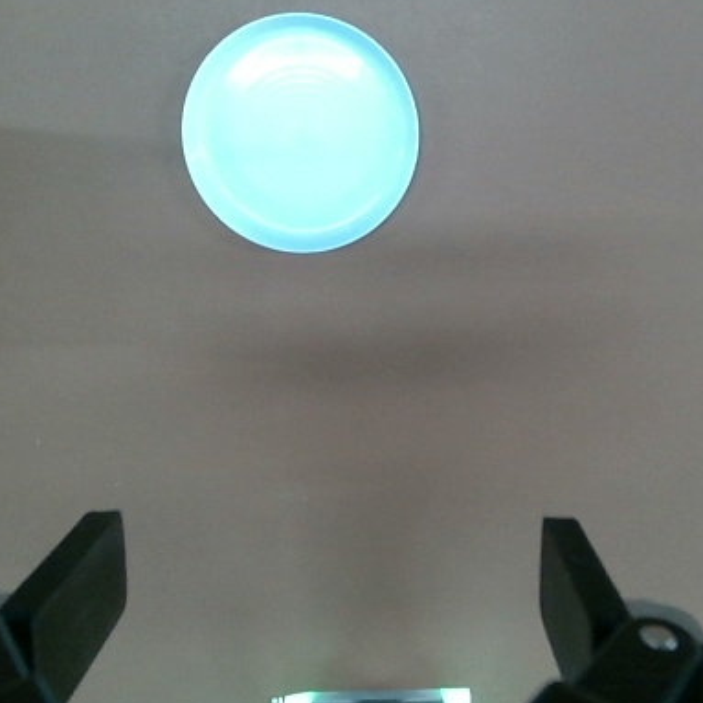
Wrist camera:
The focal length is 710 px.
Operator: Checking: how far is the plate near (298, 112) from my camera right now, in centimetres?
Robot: Looks like 56.7 centimetres.
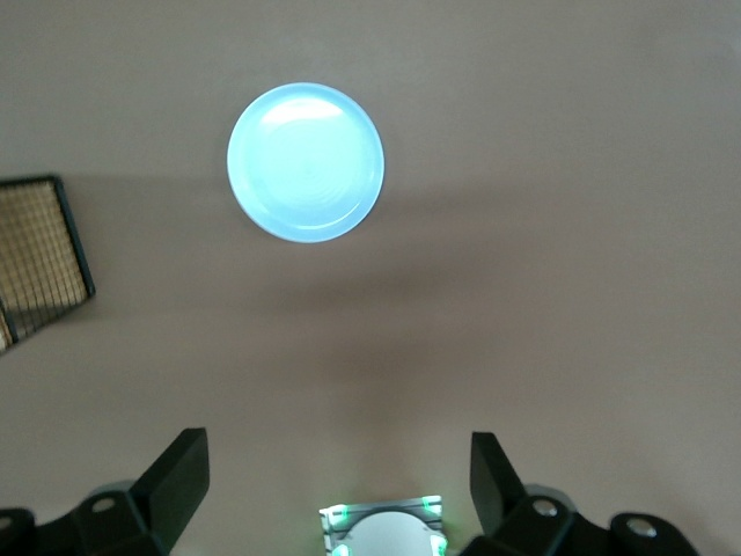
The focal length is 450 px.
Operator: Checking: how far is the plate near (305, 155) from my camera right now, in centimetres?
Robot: Looks like 54.7 centimetres.
